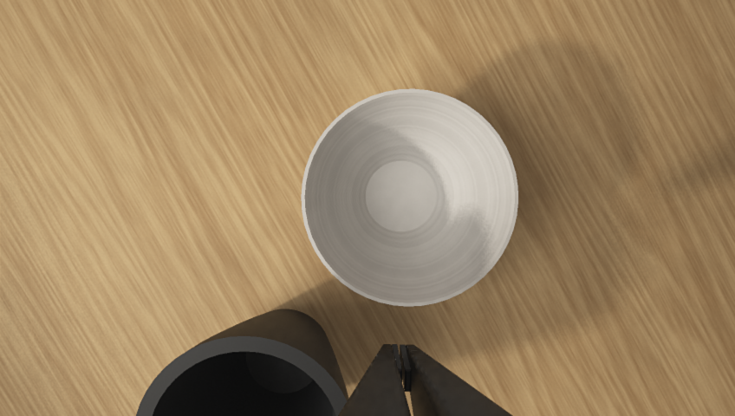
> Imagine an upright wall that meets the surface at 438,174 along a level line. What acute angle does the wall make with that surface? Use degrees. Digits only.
34
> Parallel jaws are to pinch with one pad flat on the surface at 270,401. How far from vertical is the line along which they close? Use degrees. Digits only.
78
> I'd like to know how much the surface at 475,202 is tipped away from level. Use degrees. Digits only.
57
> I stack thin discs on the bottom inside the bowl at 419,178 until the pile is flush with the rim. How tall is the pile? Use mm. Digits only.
38
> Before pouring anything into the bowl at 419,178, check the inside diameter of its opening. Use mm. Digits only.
81
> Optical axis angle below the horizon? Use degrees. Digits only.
87
